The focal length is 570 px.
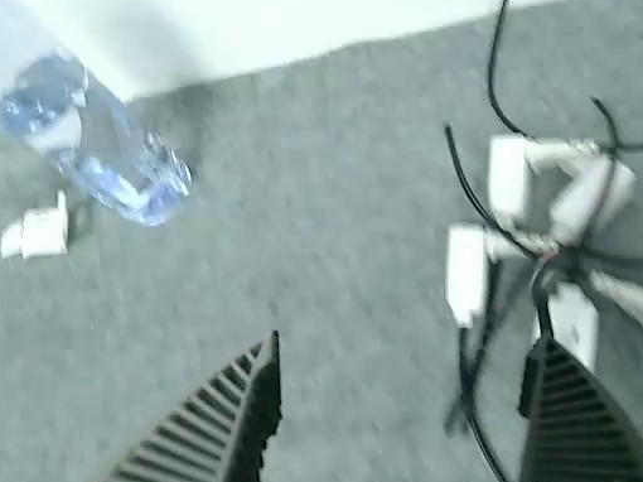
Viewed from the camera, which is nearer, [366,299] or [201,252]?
[366,299]

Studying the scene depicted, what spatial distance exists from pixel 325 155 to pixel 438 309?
14.3 cm

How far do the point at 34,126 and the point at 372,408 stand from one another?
0.250 m

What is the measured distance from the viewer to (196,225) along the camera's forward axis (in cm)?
42.8

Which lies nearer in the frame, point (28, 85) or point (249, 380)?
point (249, 380)

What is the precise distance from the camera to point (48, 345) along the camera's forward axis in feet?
1.395

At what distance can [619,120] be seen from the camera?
1.207 feet

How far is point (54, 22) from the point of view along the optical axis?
424 millimetres

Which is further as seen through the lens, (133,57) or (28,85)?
(133,57)

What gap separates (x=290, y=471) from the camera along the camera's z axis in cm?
34.2

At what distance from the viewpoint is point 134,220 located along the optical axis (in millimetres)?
431

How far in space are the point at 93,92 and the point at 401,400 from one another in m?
0.258

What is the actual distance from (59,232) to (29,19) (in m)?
0.192

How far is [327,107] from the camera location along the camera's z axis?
0.436 m

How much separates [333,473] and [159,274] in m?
0.190

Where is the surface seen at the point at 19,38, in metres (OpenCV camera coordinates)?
(-0.151, -0.101, 0.291)

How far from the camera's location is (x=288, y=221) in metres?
0.408

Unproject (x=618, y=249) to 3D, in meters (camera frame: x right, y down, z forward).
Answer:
(0.178, 0.005, 0.337)

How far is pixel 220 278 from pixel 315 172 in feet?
0.338

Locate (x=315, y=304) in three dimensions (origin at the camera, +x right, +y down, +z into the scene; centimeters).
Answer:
(-0.4, 4.2, 37.8)

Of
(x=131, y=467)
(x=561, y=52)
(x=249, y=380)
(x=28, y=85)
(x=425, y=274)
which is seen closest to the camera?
(x=131, y=467)

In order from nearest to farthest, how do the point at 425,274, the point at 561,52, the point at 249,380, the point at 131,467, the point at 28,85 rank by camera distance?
1. the point at 131,467
2. the point at 249,380
3. the point at 28,85
4. the point at 425,274
5. the point at 561,52

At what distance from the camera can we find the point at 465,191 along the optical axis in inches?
13.63
